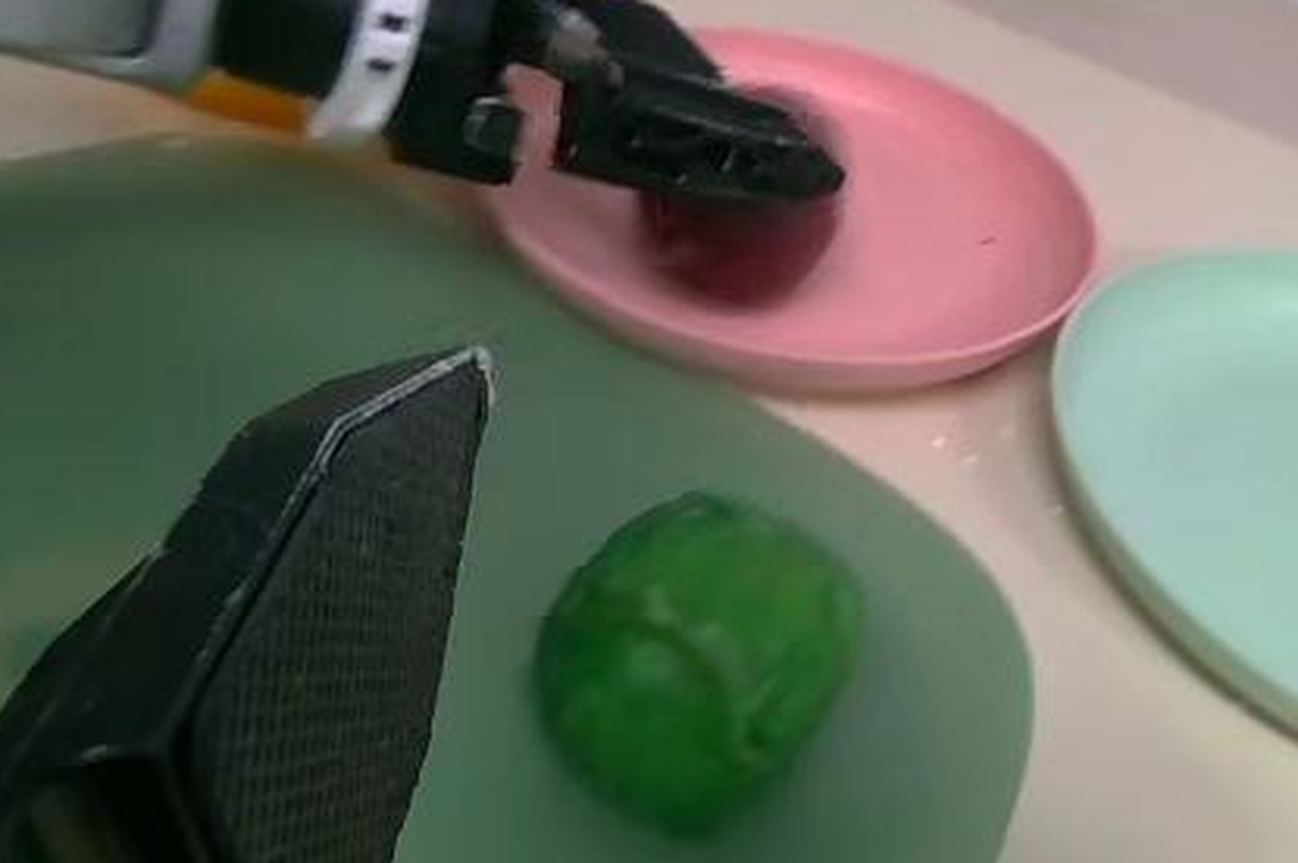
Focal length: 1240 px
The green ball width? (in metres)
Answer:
0.046
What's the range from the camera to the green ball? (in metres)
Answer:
0.191
